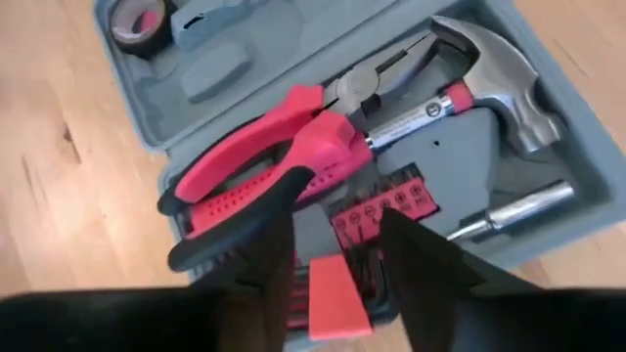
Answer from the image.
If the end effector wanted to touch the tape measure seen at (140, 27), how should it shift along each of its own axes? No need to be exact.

5 inches to the left, 3 inches up, 6 inches forward

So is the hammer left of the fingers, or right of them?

right

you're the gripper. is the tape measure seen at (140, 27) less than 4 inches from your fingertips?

no

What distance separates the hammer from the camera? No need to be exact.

6 inches

